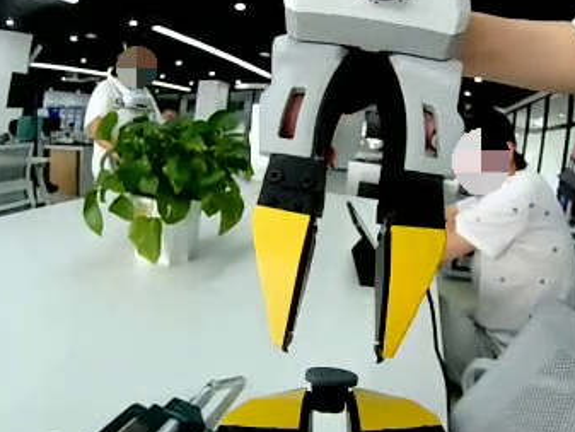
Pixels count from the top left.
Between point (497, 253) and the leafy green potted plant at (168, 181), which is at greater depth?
Point (497, 253)
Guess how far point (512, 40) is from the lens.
8.5 in
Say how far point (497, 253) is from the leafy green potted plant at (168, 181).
28.8 in
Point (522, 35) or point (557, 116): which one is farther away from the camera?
Point (557, 116)
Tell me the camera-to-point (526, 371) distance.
9.8 in
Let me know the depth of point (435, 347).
17.9 in
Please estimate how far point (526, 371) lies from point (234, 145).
23.8 in
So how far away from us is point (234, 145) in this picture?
27.0 in
